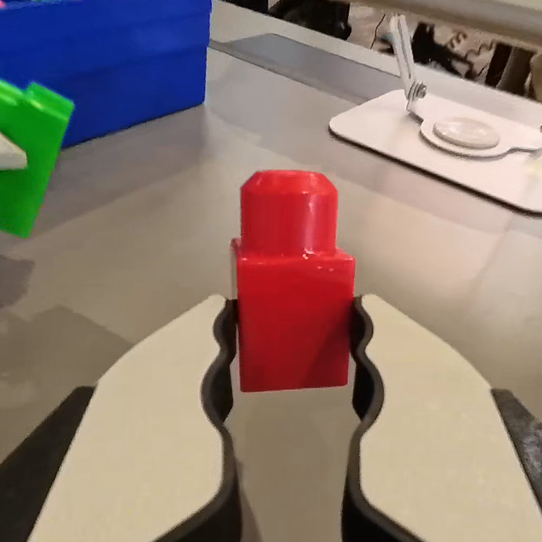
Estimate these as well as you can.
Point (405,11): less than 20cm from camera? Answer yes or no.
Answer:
No
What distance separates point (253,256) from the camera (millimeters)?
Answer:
128mm
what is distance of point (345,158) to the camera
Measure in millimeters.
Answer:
439mm
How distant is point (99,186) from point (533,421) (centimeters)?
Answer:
35.4cm
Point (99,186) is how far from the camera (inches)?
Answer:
14.8in
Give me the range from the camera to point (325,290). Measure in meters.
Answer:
0.126m
